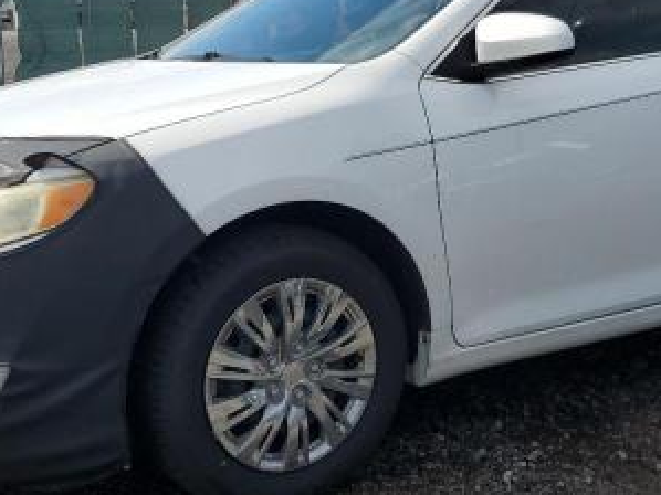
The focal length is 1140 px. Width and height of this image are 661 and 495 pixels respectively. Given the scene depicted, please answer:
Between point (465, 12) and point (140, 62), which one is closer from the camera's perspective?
point (465, 12)

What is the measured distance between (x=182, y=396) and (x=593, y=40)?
1.67m

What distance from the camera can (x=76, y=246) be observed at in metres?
2.67

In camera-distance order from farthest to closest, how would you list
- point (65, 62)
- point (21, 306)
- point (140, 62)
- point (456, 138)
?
point (65, 62) → point (140, 62) → point (456, 138) → point (21, 306)

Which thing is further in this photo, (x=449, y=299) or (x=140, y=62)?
(x=140, y=62)

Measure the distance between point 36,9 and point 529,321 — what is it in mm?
16102

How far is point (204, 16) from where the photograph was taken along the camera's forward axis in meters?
20.1

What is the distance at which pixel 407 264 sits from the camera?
309 centimetres

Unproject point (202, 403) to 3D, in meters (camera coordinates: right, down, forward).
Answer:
(-0.31, 0.38, 2.83)

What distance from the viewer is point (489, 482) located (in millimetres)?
3165

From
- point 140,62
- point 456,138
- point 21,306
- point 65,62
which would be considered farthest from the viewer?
point 65,62

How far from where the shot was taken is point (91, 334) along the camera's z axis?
2.70 m

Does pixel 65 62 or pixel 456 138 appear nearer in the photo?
pixel 456 138

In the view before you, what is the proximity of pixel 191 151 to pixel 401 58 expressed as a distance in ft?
2.31

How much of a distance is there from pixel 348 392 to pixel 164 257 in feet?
2.10

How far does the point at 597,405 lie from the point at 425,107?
1.23 meters

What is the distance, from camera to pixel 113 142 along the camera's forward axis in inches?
110

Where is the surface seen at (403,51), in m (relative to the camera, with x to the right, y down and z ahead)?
(0.21, -0.55, 3.18)

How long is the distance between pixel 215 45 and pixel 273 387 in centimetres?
147

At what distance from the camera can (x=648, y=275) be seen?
3.51 meters

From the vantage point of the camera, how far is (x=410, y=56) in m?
3.17

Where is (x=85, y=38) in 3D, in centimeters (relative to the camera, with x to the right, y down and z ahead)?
(-396, -340, 1872)

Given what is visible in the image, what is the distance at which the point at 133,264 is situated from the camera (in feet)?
8.92
